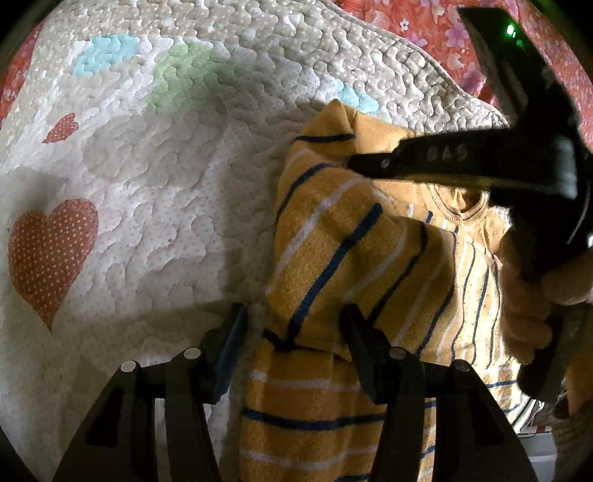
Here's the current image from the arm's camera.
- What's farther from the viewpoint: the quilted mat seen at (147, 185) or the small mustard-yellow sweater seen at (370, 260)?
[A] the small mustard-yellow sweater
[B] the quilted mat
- [B] the quilted mat
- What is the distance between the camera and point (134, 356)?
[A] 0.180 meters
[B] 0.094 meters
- [B] 0.094 meters
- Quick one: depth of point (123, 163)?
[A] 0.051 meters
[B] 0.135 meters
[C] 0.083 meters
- [B] 0.135 meters
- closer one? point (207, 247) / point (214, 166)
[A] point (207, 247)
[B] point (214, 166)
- [A] point (207, 247)
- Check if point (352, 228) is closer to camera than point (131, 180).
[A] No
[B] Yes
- [B] Yes
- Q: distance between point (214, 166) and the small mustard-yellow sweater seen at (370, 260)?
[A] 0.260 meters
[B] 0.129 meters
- [B] 0.129 meters
